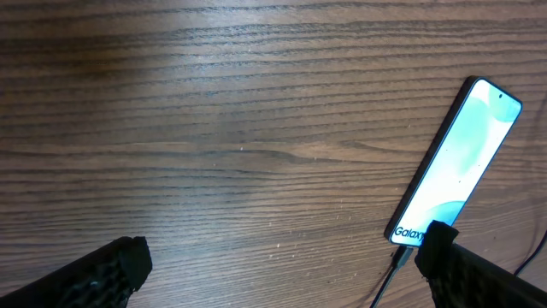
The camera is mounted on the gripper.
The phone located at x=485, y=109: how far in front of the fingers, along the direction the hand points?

The remaining forward travel before the fingers are even with the phone located at x=485, y=109 is 6.0 inches.

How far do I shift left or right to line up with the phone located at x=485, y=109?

I need to move sideways to line up with the phone located at x=485, y=109, and the move is 6.9 inches to the right.

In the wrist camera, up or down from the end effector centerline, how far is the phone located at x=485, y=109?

The up/down offset of the phone located at x=485, y=109 from the tool axis, in the tool frame, is 0.2 inches up.

